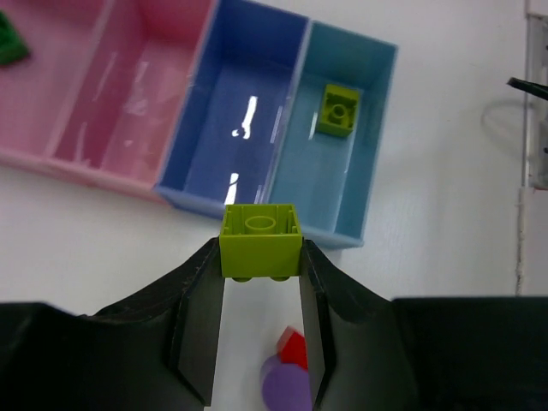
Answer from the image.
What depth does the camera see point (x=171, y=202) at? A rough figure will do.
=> 26 cm
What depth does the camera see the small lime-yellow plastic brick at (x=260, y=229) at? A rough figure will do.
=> 14 cm
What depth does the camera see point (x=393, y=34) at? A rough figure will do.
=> 35 cm
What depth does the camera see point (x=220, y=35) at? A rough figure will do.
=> 28 cm
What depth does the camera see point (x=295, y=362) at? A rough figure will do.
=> 25 cm
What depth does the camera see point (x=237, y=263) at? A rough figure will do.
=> 13 cm
